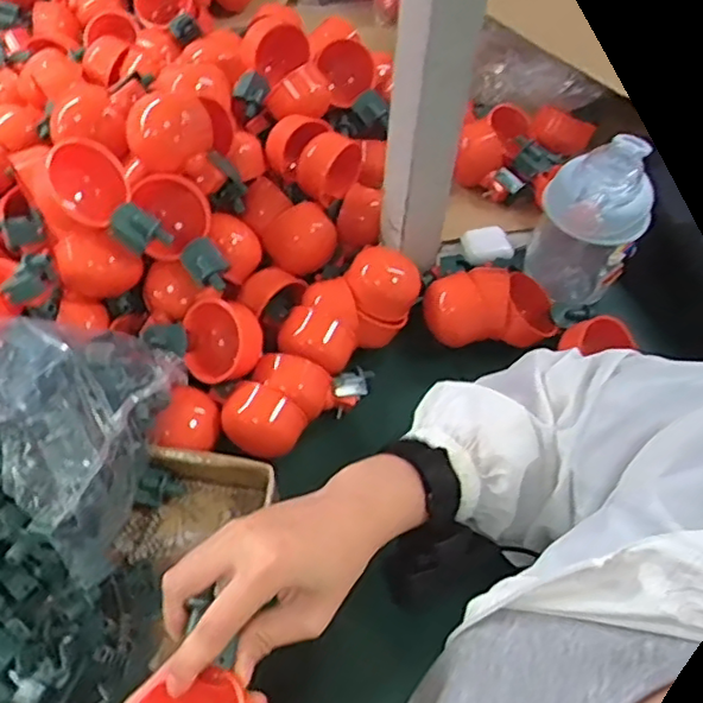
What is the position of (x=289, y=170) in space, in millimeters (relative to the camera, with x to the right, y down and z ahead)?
(-57, -165, 629)

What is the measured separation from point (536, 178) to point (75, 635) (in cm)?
55.8

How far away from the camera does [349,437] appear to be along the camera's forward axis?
565mm

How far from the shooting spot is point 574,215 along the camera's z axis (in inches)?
21.03

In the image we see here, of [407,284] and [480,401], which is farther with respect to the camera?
[407,284]

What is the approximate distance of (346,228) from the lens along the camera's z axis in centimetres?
64.1

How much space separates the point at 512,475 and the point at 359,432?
0.550ft

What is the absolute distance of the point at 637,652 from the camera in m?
0.281

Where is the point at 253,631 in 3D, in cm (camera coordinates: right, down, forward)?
(-5.1, 14.5, 35.9)

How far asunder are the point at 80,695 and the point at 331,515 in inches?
7.63

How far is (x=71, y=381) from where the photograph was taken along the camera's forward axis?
1.447ft

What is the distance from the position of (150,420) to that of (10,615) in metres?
0.152

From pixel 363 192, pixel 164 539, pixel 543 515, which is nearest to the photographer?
pixel 543 515

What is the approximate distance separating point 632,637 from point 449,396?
211 mm

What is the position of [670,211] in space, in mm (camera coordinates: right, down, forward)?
(270, -118, 587)

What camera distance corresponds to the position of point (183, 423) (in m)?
0.535

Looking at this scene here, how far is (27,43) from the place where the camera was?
2.469 ft

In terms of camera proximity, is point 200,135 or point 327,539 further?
point 200,135

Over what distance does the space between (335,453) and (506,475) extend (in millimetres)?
171

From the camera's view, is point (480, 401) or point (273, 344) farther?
point (273, 344)

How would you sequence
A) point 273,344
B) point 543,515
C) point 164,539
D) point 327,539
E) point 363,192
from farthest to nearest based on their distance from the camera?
point 363,192
point 273,344
point 164,539
point 543,515
point 327,539

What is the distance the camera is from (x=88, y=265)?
52.2cm

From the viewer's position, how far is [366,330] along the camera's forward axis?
57.0cm
